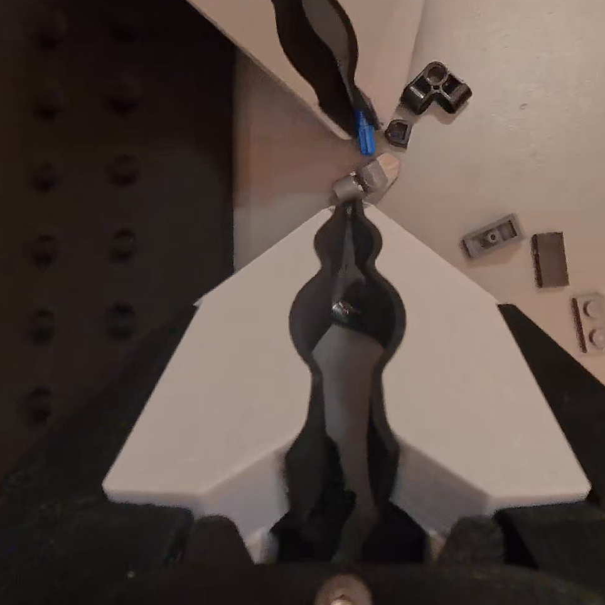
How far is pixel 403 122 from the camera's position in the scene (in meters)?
0.148

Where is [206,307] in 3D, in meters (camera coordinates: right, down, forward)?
(-0.017, 0.000, 0.097)

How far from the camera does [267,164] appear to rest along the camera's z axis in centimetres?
16.0

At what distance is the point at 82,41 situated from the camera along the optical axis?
0.493 ft

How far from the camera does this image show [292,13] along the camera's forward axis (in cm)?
11.5

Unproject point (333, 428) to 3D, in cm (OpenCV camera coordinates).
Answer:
(1.0, 3.7, 15.5)

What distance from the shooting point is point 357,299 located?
14.9cm

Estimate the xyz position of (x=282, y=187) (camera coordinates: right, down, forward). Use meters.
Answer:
(-0.005, -0.037, 0.159)

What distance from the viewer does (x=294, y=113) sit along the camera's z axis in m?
0.158

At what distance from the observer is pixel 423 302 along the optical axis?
9.4 cm

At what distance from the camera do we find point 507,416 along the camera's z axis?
0.240ft

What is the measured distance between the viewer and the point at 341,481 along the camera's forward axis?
153 millimetres

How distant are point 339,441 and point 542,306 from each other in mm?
72
